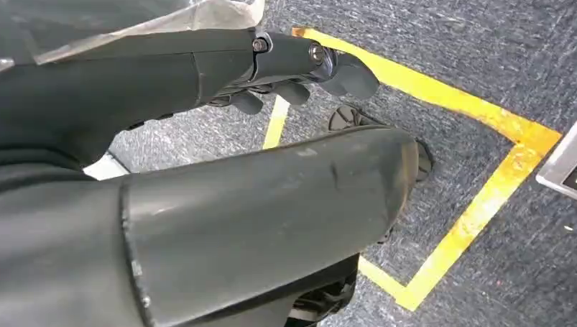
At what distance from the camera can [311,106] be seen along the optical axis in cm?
66.6

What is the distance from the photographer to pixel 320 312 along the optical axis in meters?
0.27

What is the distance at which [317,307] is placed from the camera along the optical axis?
0.26 m

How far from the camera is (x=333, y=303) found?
0.886 feet

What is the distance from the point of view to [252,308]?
0.695 ft

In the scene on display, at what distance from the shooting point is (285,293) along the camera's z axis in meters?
0.23
